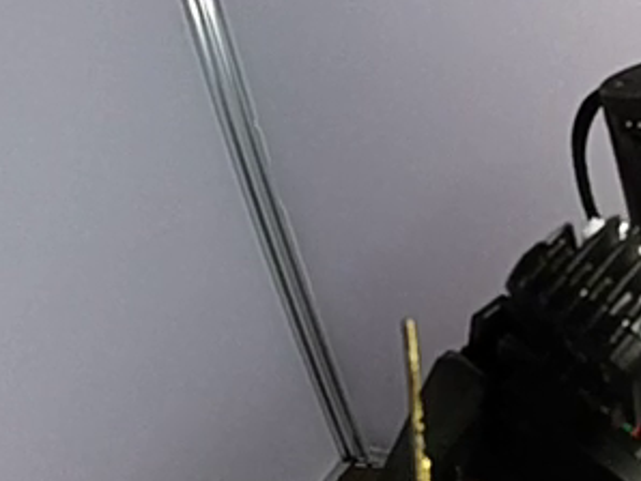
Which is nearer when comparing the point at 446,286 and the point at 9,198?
the point at 9,198

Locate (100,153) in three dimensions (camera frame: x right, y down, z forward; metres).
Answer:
(-0.246, -0.096, 0.780)

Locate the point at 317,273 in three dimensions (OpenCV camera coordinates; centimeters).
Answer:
(-0.4, 4.6, 99.7)

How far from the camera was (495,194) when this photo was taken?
2.682 ft

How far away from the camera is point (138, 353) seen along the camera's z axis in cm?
79.9

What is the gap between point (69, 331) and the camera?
0.72 meters

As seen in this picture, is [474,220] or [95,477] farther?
[474,220]

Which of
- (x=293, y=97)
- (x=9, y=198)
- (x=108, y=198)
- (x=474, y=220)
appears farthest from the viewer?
(x=293, y=97)

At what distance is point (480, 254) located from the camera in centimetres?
85.5

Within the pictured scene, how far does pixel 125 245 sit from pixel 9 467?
276 millimetres

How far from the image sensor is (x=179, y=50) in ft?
2.92

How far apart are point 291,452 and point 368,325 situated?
21.1 centimetres

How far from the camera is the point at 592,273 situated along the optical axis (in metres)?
0.13

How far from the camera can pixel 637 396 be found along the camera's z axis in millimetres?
130

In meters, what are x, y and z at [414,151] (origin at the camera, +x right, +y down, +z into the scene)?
(0.110, -0.106, 0.850)

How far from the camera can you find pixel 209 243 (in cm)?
90.9

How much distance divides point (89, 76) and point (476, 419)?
2.265 ft

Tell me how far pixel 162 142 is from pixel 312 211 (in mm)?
223

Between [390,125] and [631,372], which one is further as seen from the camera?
[390,125]

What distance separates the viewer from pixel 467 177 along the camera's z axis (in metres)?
0.83

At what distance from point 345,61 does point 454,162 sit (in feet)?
0.59

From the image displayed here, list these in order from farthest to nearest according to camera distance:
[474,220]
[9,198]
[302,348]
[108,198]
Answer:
[302,348] > [474,220] > [108,198] > [9,198]

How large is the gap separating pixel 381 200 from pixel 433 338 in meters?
0.20
